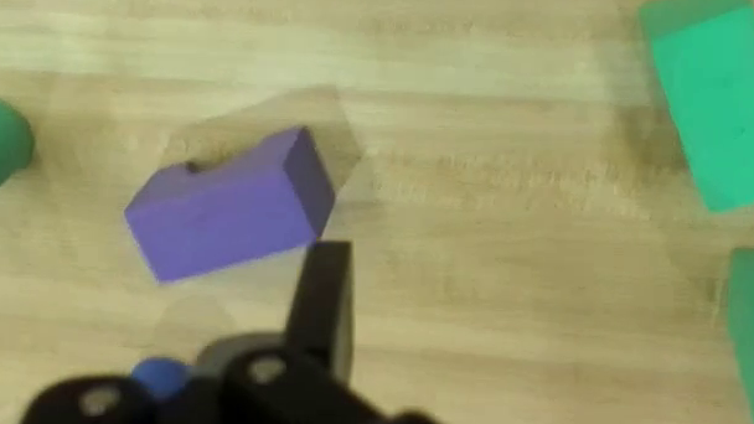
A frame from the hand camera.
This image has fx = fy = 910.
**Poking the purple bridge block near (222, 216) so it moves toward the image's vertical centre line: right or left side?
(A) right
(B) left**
B

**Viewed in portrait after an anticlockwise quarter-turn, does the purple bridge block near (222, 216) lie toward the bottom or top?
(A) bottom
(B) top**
A

